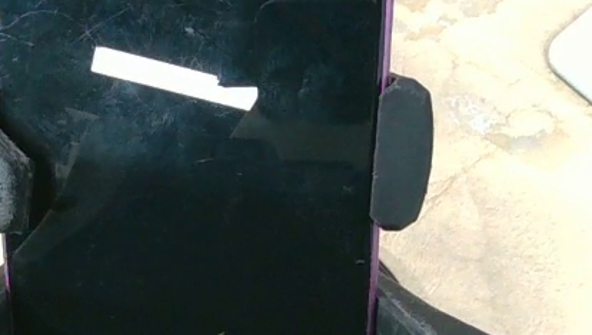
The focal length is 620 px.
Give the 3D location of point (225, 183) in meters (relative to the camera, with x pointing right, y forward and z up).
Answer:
(-0.013, 0.110, -0.003)

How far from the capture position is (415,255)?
282mm

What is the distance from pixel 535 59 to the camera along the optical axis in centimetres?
30.0

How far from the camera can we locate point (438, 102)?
300 millimetres

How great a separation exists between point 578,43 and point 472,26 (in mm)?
44

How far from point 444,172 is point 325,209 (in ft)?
0.62

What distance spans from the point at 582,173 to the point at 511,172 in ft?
0.09

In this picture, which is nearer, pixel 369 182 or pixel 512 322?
pixel 369 182

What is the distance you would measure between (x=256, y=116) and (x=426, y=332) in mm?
45

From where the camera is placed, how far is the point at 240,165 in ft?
0.36

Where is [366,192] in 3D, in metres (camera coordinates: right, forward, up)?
(0.012, 0.111, -0.005)

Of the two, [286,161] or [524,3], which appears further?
[524,3]

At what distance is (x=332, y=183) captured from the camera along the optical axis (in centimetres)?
11.1

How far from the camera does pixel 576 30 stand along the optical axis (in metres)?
0.29

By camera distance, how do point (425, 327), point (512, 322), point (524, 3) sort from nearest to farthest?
point (425, 327), point (512, 322), point (524, 3)

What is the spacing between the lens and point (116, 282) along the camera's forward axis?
112mm

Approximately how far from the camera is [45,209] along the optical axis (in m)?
0.11

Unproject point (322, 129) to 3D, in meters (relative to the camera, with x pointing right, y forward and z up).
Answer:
(0.004, 0.109, 0.006)

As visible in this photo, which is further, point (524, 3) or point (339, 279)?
point (524, 3)

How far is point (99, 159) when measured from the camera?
10.9cm

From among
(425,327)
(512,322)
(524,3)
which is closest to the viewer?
(425,327)
